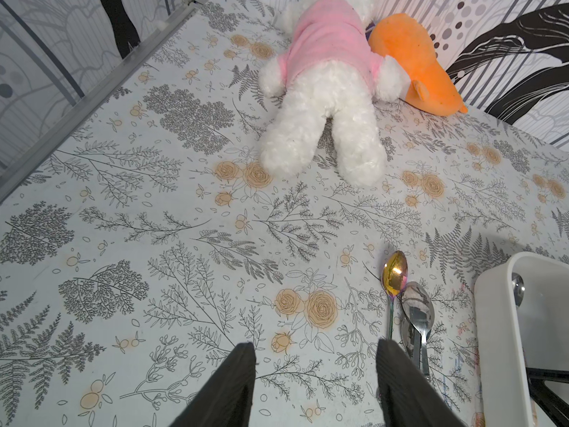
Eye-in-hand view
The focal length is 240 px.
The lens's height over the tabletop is two hundred eighty-six millimetres.
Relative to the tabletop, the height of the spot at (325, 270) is zero millimetres.
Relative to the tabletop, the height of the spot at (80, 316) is zero millimetres.
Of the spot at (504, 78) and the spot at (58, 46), the spot at (58, 46) is lower.
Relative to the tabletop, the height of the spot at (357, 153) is fifty-two millimetres.
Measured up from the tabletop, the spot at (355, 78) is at ninety-one millimetres.
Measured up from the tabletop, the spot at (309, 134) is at forty-nine millimetres.
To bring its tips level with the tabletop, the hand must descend one hundred eighty-one millimetres.
